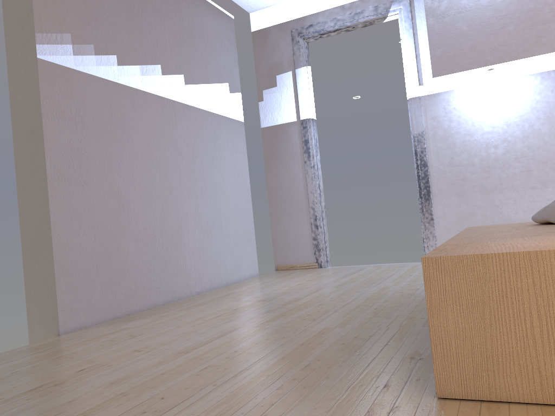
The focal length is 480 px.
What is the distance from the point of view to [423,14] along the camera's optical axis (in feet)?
12.4

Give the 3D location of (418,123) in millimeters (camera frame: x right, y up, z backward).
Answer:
(1111, 670, -3796)

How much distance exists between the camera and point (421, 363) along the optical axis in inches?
50.6

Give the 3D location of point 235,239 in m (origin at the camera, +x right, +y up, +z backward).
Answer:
(-0.33, -0.25, -3.75)

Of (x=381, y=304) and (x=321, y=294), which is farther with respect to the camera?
(x=321, y=294)

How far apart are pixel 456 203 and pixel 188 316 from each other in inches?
90.3

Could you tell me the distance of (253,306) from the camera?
2492 mm

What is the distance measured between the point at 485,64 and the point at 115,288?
2863 millimetres

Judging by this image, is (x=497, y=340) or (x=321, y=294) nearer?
(x=497, y=340)

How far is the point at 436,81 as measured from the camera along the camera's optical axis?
143 inches

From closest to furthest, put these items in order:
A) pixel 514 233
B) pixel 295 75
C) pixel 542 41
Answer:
pixel 514 233
pixel 542 41
pixel 295 75

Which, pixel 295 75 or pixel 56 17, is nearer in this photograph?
pixel 56 17

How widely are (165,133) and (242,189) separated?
39.5 inches

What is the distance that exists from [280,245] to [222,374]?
296cm

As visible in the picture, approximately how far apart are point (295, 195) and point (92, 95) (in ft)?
6.89

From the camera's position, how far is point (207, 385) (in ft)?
4.21

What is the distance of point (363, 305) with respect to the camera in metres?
2.22

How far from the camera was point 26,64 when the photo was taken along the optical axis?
2309 mm

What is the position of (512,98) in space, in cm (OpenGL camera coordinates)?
(172, 80, -352)

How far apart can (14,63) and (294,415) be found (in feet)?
7.20

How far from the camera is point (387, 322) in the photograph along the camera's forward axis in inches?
71.6

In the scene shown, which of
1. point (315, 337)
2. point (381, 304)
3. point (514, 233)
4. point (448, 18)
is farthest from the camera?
point (448, 18)

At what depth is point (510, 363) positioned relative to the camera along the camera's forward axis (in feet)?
3.20
